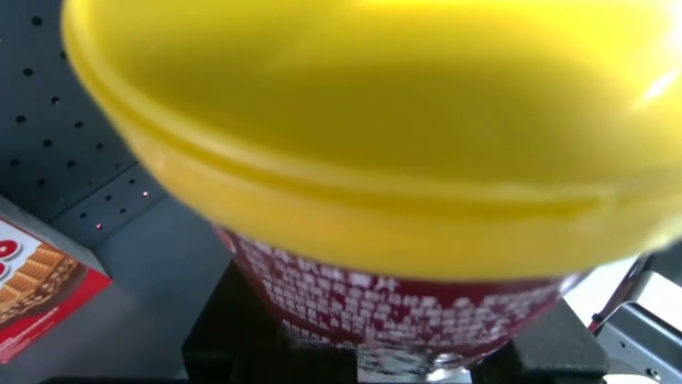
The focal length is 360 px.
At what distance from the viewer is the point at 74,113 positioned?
0.27 meters

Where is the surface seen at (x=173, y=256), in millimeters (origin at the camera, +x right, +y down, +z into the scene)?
(-164, 64, 349)

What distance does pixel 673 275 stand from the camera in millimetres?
431

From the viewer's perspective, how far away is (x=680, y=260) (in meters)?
0.44

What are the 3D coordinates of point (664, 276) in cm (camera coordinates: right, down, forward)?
(39.5, 10.3, 42.9)

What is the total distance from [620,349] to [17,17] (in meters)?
0.62

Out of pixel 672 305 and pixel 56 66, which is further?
pixel 672 305

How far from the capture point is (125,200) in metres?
0.35

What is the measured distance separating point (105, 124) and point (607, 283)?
0.57 metres

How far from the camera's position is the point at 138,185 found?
1.137ft

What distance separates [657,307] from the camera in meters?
0.40

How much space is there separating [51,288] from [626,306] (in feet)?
1.90

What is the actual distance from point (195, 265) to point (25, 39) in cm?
21.5

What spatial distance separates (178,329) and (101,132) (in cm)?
18.0

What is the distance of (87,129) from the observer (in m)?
0.28

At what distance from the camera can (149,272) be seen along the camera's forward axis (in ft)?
1.11

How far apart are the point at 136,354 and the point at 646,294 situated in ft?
1.77

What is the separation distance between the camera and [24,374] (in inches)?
11.73

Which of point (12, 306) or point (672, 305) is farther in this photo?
point (672, 305)

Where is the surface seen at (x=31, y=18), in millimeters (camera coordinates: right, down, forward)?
(-193, -109, 225)

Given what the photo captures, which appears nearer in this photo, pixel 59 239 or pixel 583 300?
pixel 59 239
